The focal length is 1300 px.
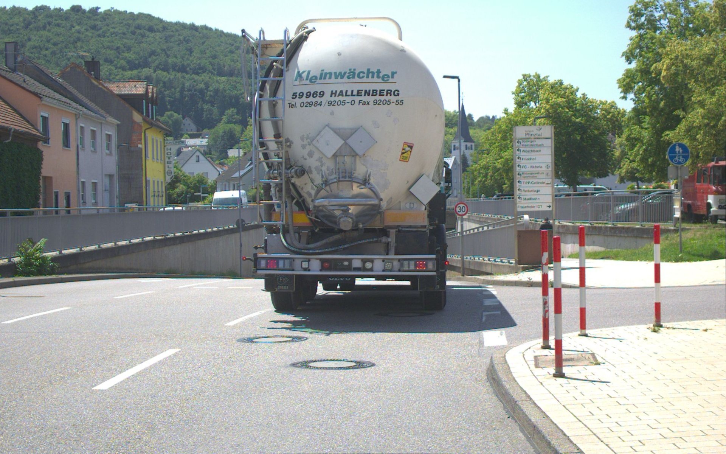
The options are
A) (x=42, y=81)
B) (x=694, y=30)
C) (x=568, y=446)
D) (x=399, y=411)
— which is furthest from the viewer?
(x=42, y=81)

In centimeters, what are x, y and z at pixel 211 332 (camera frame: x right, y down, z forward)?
(-179, 132, 1557)

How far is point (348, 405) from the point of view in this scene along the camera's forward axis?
32.5ft

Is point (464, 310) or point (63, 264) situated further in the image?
point (63, 264)

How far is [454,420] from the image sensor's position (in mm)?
9211

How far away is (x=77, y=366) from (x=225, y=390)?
2117mm

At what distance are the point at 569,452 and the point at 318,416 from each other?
240cm

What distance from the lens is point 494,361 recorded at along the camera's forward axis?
41.3 feet

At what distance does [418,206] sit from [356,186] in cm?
113

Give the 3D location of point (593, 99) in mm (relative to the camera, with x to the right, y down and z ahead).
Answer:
(11822, -6193, 65899)

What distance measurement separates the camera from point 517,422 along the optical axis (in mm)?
9034

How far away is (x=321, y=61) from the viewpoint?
16154 millimetres

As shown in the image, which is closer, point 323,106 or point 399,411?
point 399,411

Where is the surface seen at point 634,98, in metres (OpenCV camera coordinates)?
(11.60, -5.22, 54.93)

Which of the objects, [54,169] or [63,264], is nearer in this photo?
[63,264]

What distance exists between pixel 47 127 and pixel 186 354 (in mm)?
48791

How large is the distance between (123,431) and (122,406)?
1108 millimetres

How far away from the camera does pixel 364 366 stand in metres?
12.2

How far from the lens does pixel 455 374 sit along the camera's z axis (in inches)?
458

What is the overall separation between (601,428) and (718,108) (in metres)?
34.7

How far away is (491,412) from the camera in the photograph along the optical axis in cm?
963

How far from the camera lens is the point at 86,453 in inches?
310

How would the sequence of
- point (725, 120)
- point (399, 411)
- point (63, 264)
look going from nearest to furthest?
point (399, 411) < point (63, 264) < point (725, 120)
